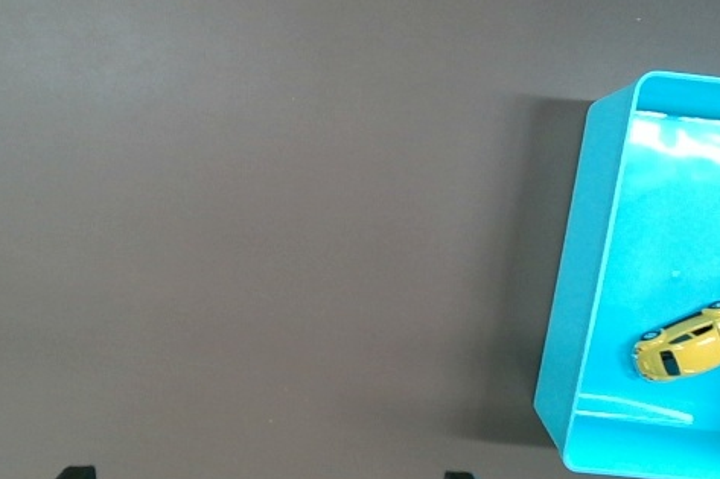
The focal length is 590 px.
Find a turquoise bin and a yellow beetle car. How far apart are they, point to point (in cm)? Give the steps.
Turquoise bin: pixel (684, 203), depth ~ 54.3 cm
Yellow beetle car: pixel (697, 342), depth ~ 53.0 cm
Difference across the image ~ 12.9 cm
Depth difference = 54.3 - 53.0 = 1.3 cm
Straight-line distance = sqrt(difference across the image**2 + depth difference**2) = sqrt(12.9**2 + 1.3**2) = 13.0 cm
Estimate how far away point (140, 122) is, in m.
0.540
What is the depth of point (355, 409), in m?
0.581
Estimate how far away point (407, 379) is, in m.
0.575
